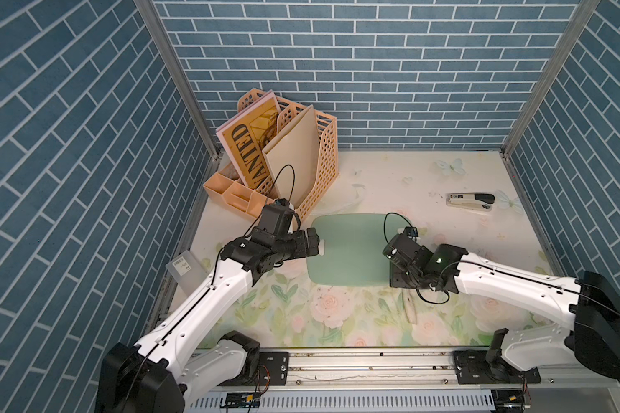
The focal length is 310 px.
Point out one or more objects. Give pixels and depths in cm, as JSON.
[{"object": "yellow wanted poster book", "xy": [244, 135], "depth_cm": 92.4}, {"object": "peach plastic file organizer", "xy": [253, 95], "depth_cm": 104.8}, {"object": "clear plastic labelled box", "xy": [180, 269], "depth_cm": 88.6}]
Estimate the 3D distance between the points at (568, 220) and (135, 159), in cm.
124.9
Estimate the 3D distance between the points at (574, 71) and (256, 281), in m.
1.044
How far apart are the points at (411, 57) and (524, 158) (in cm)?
59.7
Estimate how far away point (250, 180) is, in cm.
99.6
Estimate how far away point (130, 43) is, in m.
0.797
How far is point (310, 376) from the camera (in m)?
0.744
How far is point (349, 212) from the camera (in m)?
1.046
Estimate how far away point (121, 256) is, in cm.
75.7
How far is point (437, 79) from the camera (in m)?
1.026
